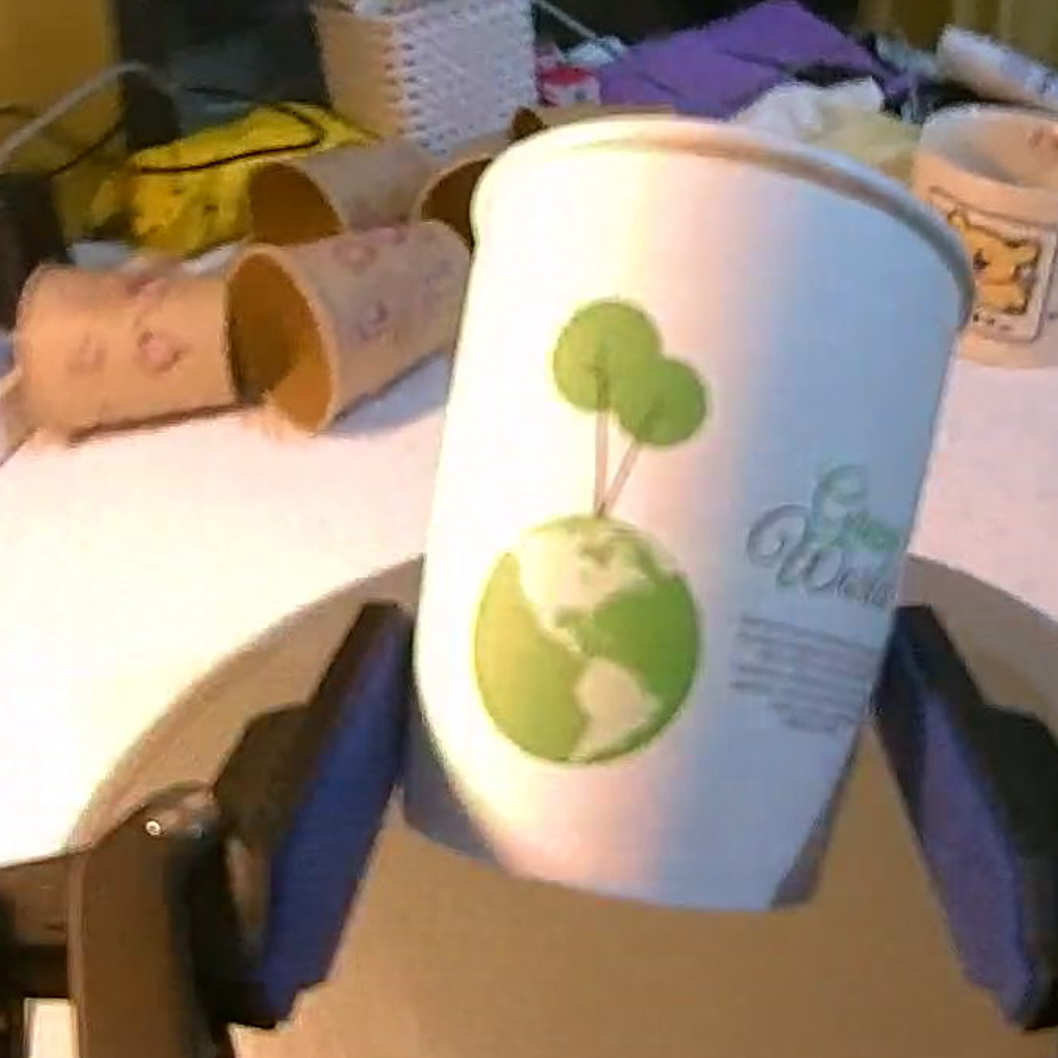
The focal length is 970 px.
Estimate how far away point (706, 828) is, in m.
0.09
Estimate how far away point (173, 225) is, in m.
0.42
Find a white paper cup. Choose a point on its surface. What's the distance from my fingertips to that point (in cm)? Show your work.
Where the fingertips would meet: at (636, 638), depth ≈ 13.1 cm
White paper cup: at (710, 325), depth ≈ 9.9 cm
Ahead = object depth − fingertip depth = 9.9 − 13.1 = -3.2 cm
Right of the fingertips ≈ 0.8 cm
Down from the fingertips ≈ -4.1 cm
Distance = √(ahead² + right² + down²) = √((-3.2)² + 0.8² + (-4.1)²) = 5.3 cm
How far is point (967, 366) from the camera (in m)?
0.39
